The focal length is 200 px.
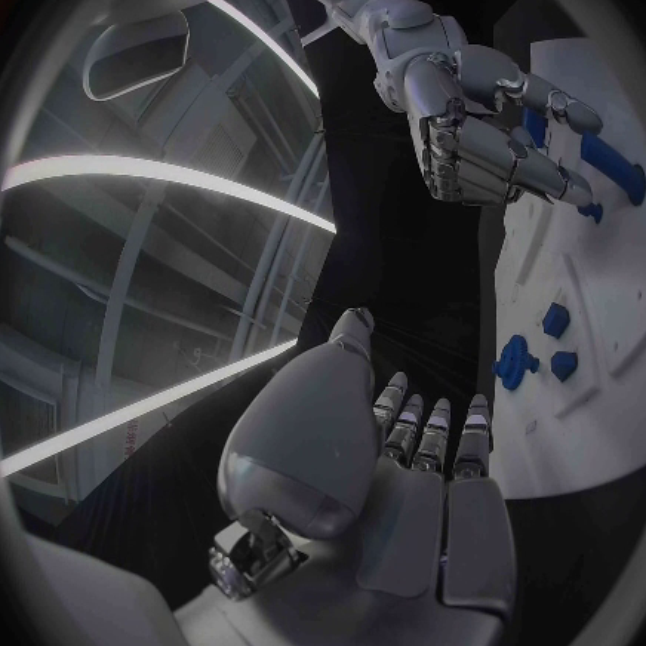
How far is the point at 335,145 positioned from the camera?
137.0cm

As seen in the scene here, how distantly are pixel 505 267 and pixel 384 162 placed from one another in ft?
4.048

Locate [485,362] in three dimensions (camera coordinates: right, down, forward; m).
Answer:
(0.323, 0.061, 0.313)

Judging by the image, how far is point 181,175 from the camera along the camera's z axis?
3.677 ft

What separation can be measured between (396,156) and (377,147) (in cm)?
15.3

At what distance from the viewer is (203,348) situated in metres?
2.550

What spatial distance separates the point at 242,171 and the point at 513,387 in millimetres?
3021

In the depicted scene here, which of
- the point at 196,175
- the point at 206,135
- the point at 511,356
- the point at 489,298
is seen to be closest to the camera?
the point at 511,356

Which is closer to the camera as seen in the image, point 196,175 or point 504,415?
point 504,415

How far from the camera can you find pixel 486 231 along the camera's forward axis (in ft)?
1.371

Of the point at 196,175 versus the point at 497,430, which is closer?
the point at 497,430

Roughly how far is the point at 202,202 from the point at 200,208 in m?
0.060

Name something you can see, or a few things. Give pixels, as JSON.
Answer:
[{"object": "blue peg", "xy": [612, 160]}]

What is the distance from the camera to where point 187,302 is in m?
2.218

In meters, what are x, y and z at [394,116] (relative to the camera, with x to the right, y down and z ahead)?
(0.411, -1.008, 0.915)

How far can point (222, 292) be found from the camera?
2.589 meters

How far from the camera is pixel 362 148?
122.9 cm

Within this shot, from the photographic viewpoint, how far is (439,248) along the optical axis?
46.51 inches
